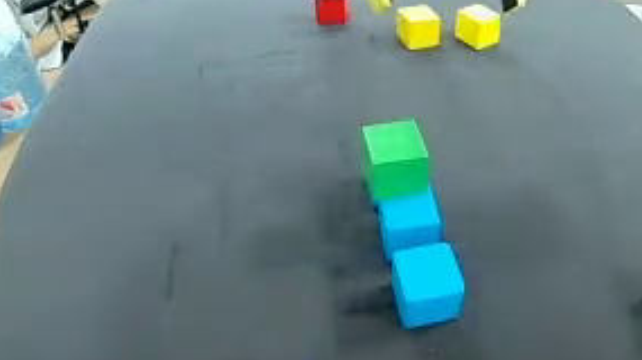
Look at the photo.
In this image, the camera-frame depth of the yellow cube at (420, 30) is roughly 39.6 centimeters.
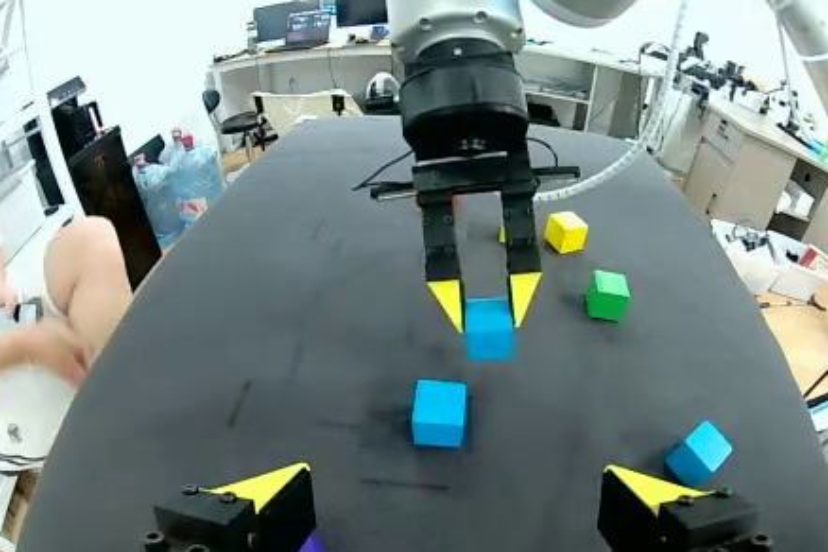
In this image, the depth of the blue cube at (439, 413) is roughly 22.9 centimeters.
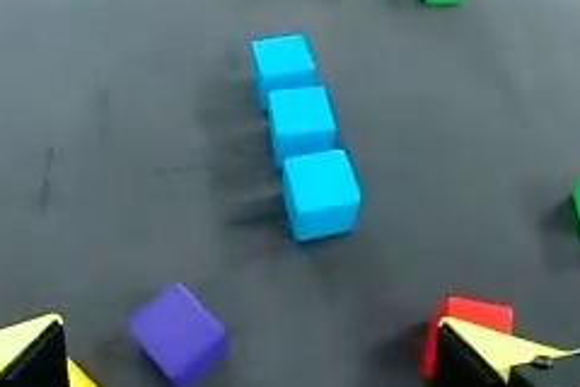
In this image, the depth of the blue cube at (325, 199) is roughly 22.7 centimeters.
